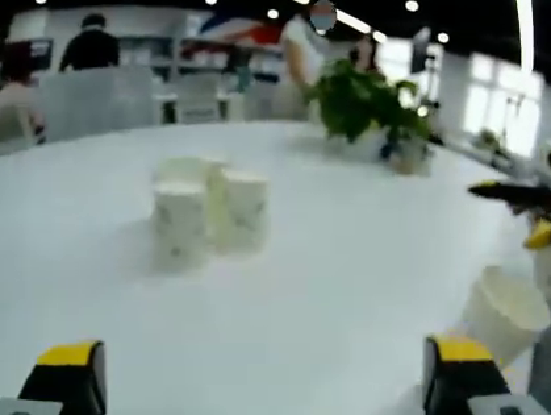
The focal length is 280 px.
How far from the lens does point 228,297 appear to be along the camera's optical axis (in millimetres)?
247

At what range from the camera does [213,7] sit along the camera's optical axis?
4.43 metres

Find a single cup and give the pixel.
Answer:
[506, 312]

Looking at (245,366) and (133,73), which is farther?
(133,73)

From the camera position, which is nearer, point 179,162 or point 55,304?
point 55,304

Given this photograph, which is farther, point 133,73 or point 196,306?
point 133,73

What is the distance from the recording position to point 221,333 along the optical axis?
20.6 centimetres

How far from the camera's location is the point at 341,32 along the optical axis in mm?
5637

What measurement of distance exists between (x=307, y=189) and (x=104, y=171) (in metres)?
0.42

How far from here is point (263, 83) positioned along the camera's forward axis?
18.164 feet

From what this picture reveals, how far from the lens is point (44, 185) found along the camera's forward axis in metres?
0.42

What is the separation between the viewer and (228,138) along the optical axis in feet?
2.88

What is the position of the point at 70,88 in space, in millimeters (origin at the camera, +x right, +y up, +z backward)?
(-723, 444, -743)

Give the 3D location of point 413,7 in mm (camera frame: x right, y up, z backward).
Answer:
(2020, 2861, -2883)

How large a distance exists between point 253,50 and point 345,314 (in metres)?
6.08

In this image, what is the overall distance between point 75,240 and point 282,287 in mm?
258

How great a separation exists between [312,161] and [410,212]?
1.011 feet

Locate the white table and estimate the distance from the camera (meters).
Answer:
[332, 295], 0.265 meters

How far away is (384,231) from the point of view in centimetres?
41.2
